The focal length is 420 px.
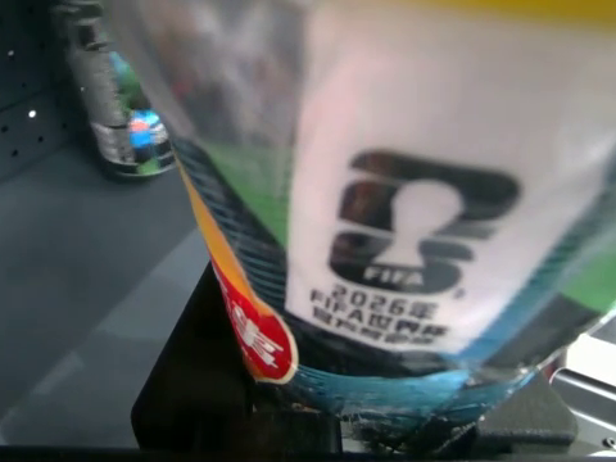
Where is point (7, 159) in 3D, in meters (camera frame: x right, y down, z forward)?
(-0.236, -0.056, 0.328)

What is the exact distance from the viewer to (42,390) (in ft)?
0.800

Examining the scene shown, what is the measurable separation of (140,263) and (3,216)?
4.35 inches

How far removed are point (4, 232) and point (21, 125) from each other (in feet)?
0.281

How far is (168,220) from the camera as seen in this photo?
0.354 meters

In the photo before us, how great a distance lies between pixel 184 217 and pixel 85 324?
0.390 feet

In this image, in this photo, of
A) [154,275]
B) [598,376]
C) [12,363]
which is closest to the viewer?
[12,363]

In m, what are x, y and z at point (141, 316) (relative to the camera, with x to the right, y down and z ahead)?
(-0.114, 0.058, 0.290)

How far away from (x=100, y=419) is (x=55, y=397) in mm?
30

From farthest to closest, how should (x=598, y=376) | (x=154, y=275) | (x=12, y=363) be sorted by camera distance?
(x=598, y=376) → (x=154, y=275) → (x=12, y=363)

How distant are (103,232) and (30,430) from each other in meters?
0.147

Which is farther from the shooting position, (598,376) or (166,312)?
(598,376)

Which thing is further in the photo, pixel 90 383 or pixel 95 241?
pixel 95 241

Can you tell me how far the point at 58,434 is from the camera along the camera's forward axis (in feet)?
0.758

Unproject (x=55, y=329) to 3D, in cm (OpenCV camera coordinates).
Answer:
(-16.2, 6.3, 26.9)

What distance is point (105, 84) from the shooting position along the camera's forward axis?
0.911ft

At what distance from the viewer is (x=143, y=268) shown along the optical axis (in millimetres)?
316

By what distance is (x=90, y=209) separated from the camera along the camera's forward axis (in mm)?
341

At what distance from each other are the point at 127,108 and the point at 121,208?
91 millimetres

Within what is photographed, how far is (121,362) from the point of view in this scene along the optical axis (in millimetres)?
265

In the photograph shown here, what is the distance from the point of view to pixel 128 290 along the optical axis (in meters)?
0.300

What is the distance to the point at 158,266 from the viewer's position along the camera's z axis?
0.320m
